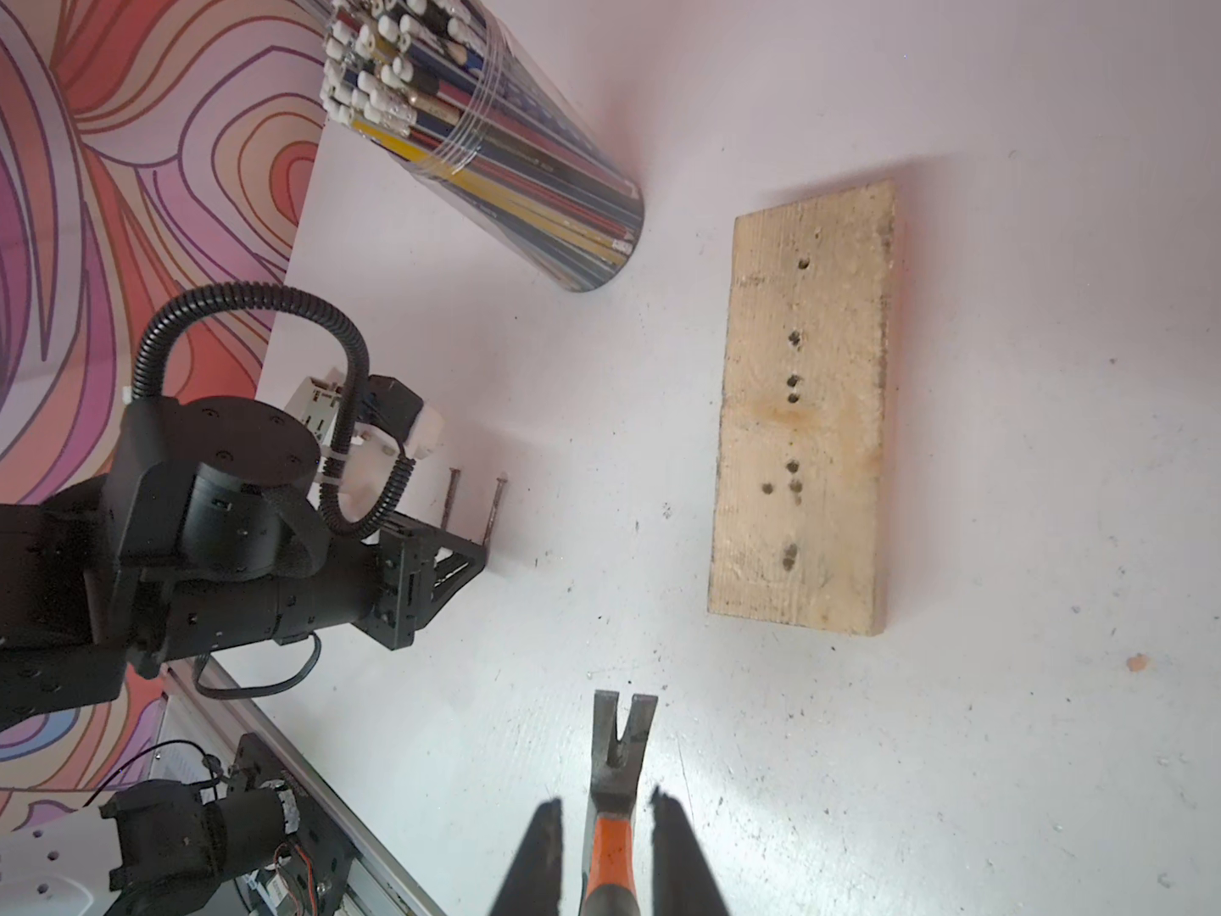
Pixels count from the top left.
**Question:** Let's figure out how wide the wooden block at (802, 403) is. Answer in cm.
**Answer:** About 7.9 cm, judging by the image.

**Question:** please estimate depth for the wooden block at (802, 403)
Answer in cm.
**Answer:** Looks like 28.3 cm.

**Question:** How long would the wooden block at (802, 403) be if I held it up to a ruler? Answer in cm.
**Answer:** I'd put the wooden block at (802, 403) at 20.0 cm.

